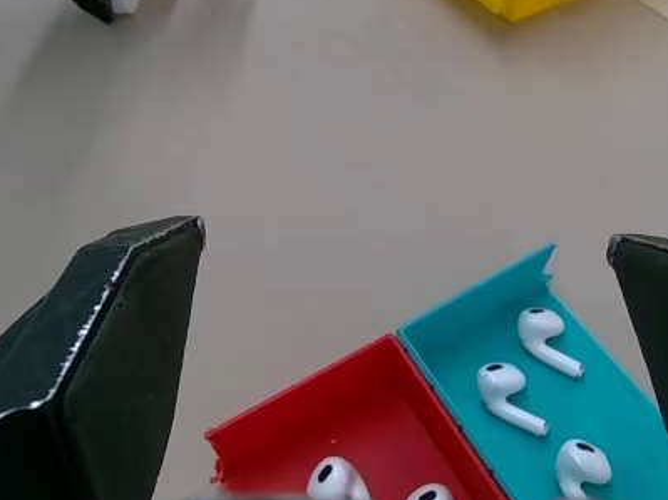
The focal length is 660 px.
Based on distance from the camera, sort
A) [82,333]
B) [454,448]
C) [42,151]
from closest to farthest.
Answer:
1. [82,333]
2. [454,448]
3. [42,151]

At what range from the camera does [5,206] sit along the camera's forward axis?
318 mm

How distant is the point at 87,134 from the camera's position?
34.4 cm

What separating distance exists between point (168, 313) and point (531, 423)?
0.173 meters

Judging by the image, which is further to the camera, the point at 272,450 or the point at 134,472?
the point at 272,450

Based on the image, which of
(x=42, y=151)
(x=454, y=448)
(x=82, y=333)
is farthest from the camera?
(x=42, y=151)

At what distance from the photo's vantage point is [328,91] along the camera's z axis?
0.345m

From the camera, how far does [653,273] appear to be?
8.9 cm

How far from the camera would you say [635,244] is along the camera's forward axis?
3.68 inches

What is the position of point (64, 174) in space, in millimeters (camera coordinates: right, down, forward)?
(-132, -37, 327)

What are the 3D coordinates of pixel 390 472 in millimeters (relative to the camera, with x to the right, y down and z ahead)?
(19, 74, 226)

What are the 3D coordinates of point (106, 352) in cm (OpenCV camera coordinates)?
(-2.2, 1.0, 6.6)

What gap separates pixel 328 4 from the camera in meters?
0.392

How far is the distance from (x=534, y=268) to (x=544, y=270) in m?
0.021

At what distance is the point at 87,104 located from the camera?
1.176 feet

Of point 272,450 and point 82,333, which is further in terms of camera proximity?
point 272,450

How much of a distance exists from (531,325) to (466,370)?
0.029m

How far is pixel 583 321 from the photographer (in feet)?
0.831

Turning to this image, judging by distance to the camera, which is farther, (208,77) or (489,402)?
(208,77)

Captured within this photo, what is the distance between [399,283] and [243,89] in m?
0.150

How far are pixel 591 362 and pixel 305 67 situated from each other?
0.215 m

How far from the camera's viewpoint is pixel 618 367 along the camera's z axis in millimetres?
236
